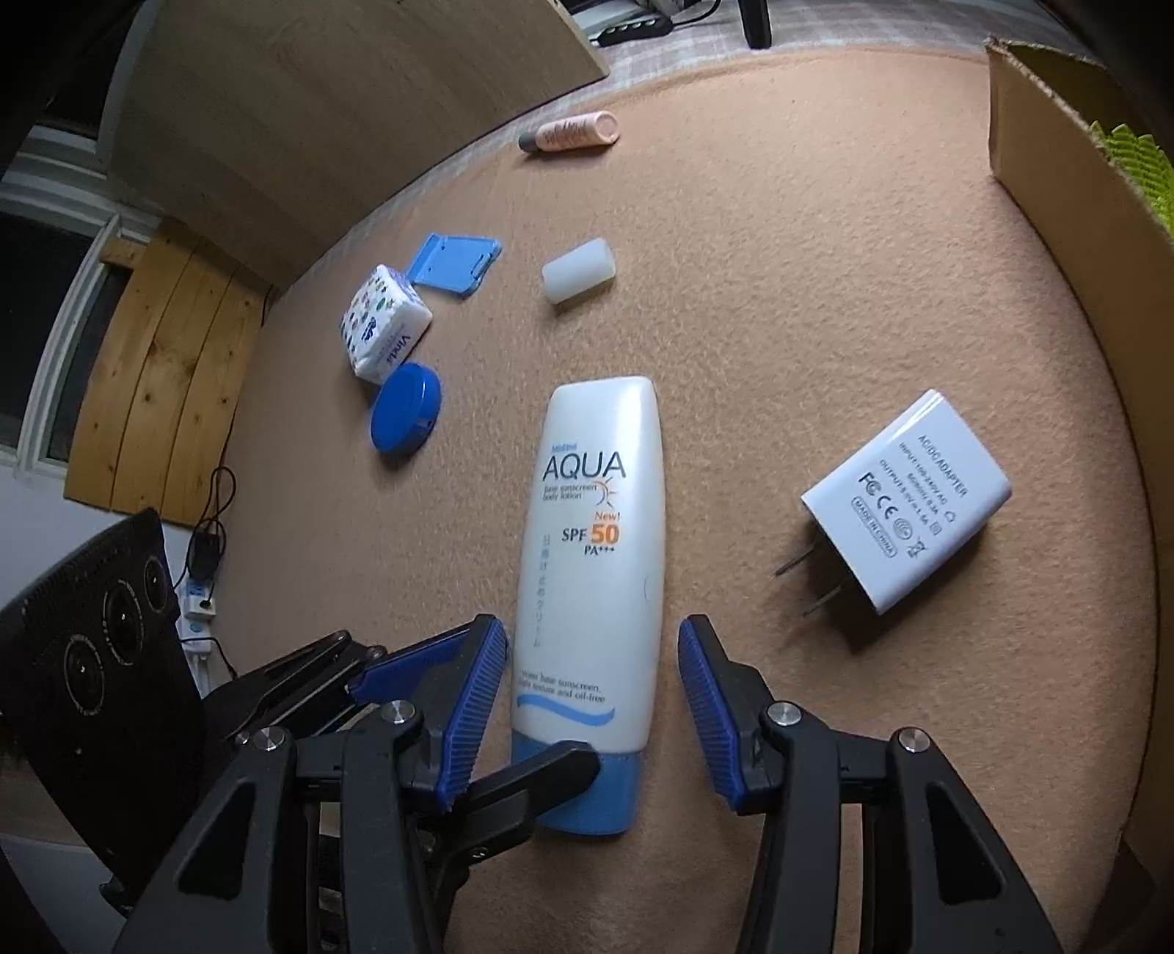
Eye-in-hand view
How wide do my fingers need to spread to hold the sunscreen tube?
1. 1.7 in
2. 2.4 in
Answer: 1. 1.7 in
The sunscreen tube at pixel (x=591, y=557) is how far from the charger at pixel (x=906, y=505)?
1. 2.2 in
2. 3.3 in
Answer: 2. 3.3 in
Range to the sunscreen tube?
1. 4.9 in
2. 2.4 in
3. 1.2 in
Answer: 1. 4.9 in
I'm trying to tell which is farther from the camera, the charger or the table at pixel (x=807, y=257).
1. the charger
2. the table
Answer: 2. the table
